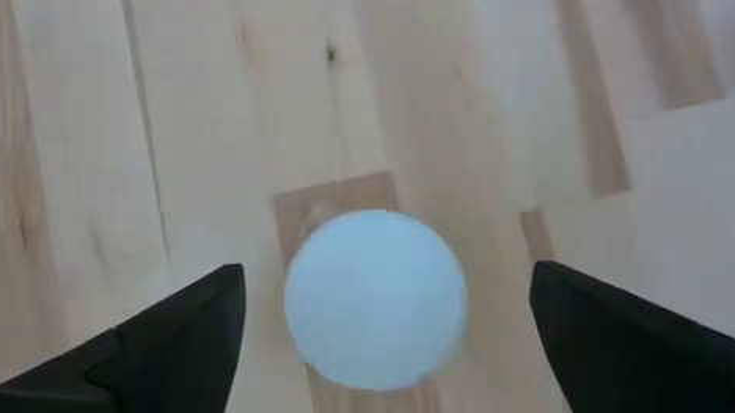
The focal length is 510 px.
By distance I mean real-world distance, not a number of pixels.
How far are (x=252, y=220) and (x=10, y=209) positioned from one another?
0.097 m

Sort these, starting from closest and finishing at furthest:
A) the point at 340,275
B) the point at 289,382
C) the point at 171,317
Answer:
the point at 171,317
the point at 340,275
the point at 289,382

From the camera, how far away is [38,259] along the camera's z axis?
0.191 m

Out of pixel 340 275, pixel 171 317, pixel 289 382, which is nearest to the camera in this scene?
pixel 171 317

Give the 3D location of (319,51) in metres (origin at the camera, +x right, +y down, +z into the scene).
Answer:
(-0.019, -0.061, 0.199)

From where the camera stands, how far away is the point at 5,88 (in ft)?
0.642

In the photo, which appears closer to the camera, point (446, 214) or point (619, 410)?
point (619, 410)

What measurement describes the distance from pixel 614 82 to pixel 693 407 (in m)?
0.164

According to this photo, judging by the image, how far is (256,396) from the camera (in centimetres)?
18.9

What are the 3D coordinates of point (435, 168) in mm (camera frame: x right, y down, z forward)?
(26, -15, 197)

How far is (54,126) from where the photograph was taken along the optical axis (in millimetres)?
195

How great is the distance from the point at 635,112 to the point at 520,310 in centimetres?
8.8

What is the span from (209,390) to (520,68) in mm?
167

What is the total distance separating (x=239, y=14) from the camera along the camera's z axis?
0.200m

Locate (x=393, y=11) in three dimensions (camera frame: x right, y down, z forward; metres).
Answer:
(0.010, -0.077, 0.201)

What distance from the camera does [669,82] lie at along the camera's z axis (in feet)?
0.659

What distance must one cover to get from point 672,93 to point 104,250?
8.99 inches

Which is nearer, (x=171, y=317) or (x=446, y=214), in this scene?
(x=171, y=317)

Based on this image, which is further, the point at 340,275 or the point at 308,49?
the point at 308,49

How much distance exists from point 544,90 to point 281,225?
0.114 metres

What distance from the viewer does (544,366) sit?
193 mm

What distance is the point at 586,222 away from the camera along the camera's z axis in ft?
0.646

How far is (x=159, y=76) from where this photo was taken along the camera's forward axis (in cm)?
19.7
